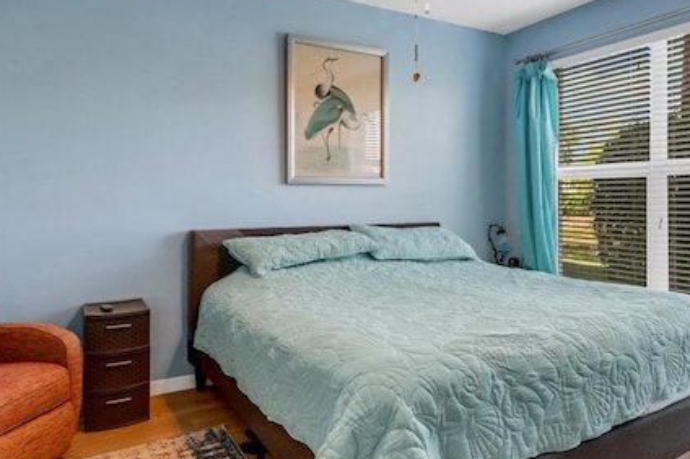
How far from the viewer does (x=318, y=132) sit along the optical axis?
11.0 feet

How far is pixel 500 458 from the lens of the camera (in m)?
1.38

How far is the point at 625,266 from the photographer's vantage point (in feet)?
11.5

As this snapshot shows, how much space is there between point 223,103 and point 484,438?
247cm

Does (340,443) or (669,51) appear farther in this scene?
(669,51)

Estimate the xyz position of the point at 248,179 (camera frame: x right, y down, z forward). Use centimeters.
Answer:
(-63, -33, 315)

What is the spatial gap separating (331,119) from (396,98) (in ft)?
2.04

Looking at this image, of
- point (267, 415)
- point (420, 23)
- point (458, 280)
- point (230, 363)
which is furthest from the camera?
point (420, 23)

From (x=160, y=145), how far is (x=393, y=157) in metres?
1.69

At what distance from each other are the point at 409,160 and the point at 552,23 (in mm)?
1581

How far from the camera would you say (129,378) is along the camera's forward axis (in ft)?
8.19

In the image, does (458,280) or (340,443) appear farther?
(458,280)

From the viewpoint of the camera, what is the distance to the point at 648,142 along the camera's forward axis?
10.9 feet

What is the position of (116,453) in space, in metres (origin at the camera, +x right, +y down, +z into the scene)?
(-1.04, 1.02, 2.20)

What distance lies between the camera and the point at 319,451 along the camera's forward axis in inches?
50.4

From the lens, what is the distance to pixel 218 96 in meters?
3.03

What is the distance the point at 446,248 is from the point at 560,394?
187cm

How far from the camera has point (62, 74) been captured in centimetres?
263

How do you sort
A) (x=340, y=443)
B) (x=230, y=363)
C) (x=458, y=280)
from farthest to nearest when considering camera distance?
(x=458, y=280)
(x=230, y=363)
(x=340, y=443)

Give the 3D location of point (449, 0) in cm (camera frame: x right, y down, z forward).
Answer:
(75, -164, 346)

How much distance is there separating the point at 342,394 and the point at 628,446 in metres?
1.09

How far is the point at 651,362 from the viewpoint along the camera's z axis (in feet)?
5.67
